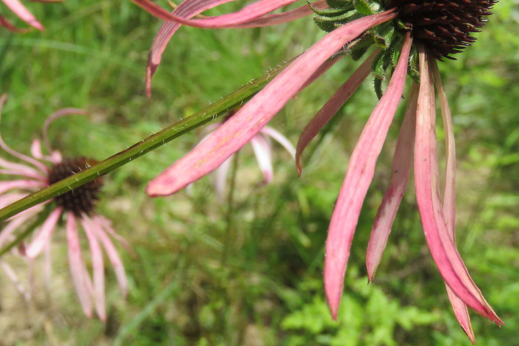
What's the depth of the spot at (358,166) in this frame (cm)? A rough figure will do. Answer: Around 16 cm
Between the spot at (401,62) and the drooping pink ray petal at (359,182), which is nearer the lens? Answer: The drooping pink ray petal at (359,182)
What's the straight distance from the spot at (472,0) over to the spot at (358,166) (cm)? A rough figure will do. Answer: Around 7 cm
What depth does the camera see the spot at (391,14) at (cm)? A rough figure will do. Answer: Around 19 cm
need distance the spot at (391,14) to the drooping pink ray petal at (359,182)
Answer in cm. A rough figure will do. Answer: Around 5 cm
